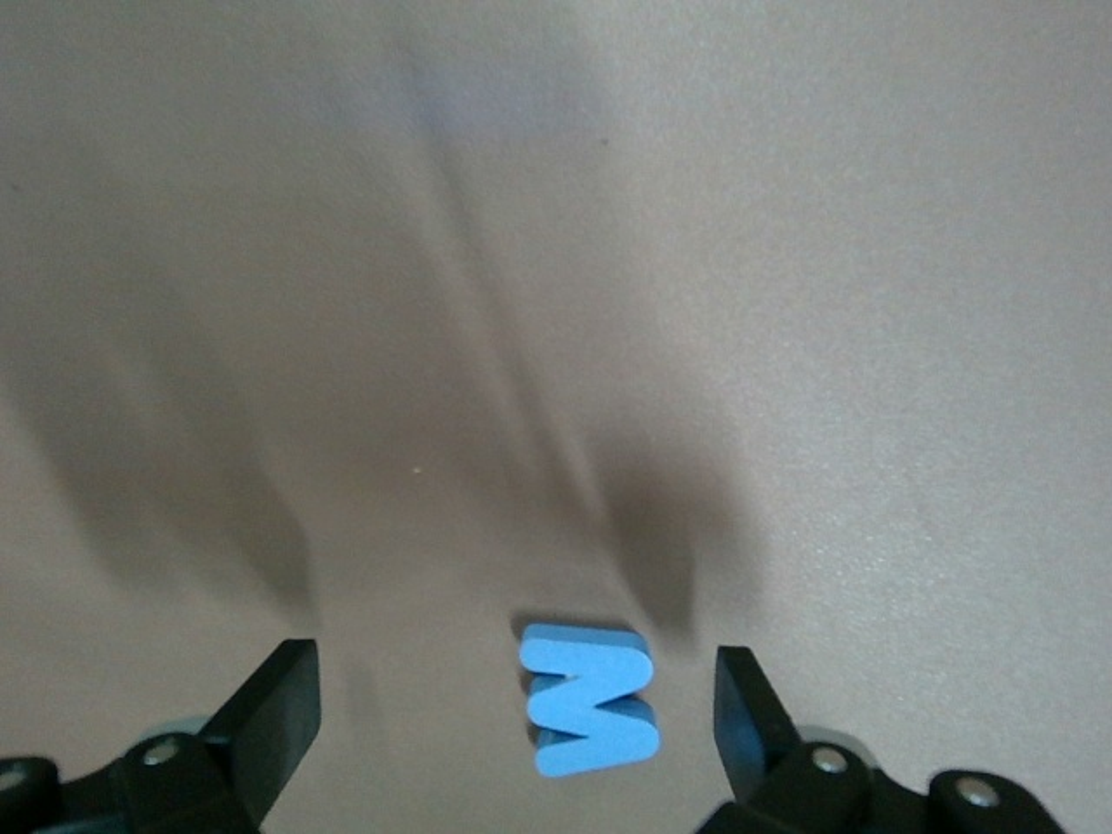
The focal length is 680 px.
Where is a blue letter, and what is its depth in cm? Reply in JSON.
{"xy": [596, 728], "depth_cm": 16.4}
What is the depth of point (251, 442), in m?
0.162
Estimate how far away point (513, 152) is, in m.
0.144
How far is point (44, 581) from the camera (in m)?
0.175
